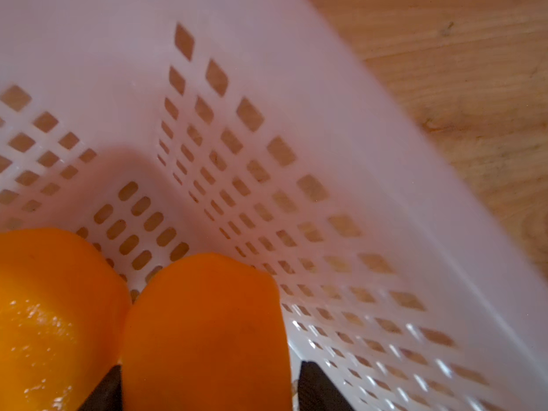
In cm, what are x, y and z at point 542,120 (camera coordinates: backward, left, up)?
(-20.4, -15.0, 4.5)

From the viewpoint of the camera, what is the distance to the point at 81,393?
8.2 centimetres

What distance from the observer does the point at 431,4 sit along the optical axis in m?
0.191

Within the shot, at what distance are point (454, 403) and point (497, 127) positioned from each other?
6.10 inches

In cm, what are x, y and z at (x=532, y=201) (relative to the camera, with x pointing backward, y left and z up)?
(-19.9, -14.1, 0.2)

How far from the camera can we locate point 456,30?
0.194 metres

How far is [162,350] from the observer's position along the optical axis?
0.071 metres

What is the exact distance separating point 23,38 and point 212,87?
0.157ft

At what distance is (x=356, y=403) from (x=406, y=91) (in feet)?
0.508

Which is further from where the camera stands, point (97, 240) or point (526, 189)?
point (526, 189)

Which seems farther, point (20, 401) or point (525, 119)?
point (525, 119)

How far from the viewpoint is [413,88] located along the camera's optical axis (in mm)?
184

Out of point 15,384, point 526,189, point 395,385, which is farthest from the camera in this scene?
point 526,189

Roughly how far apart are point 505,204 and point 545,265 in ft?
0.127

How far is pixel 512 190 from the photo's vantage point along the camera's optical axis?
196mm

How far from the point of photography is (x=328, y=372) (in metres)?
0.156

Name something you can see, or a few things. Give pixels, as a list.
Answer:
- orange (204, 315)

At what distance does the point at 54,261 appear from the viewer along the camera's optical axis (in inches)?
3.35
